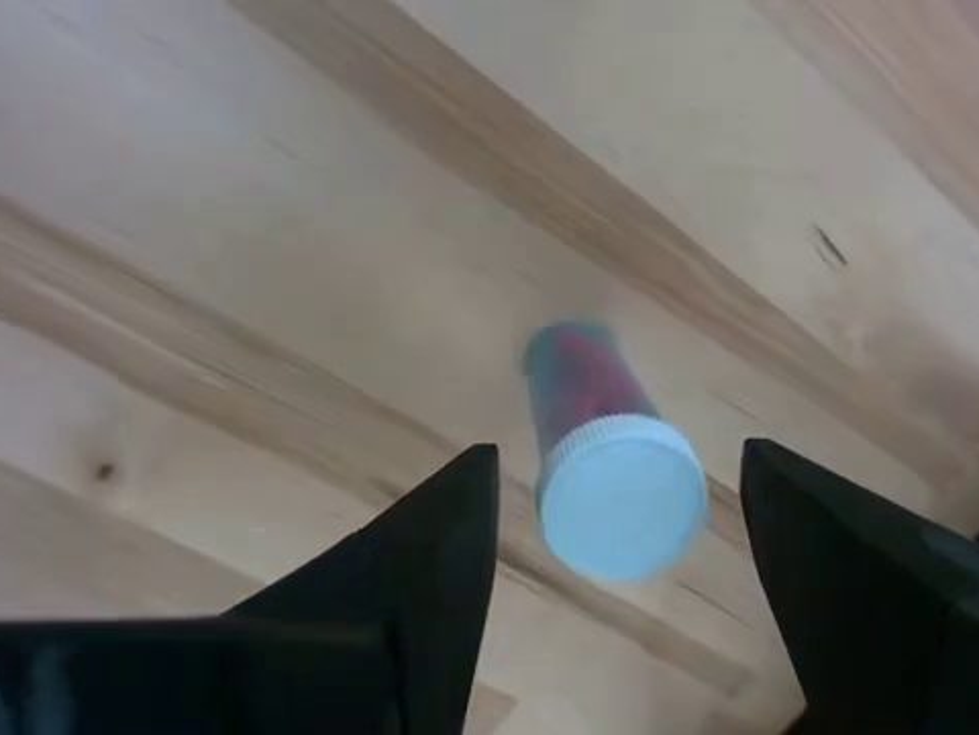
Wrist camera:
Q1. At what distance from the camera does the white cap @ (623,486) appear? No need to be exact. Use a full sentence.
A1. The distance from the camera to the white cap @ (623,486) is 9 centimetres.

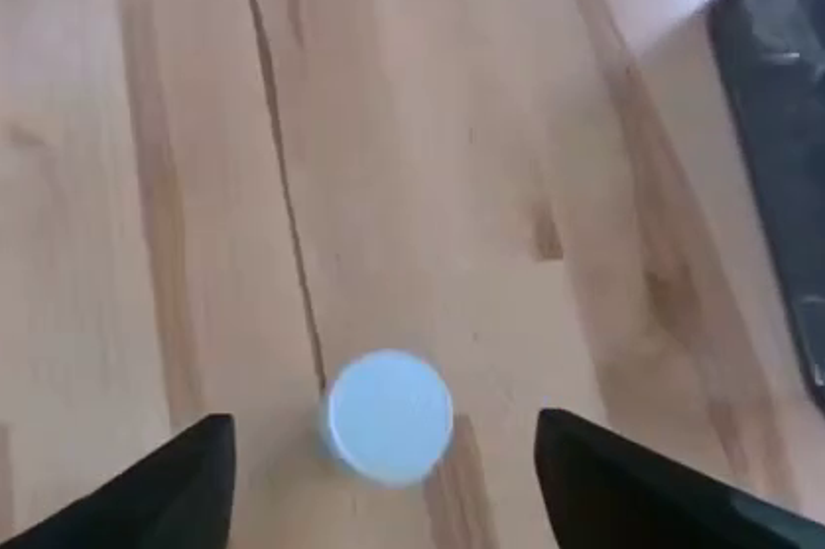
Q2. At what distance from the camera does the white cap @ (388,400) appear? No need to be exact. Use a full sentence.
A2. The distance from the camera to the white cap @ (388,400) is 13 centimetres.

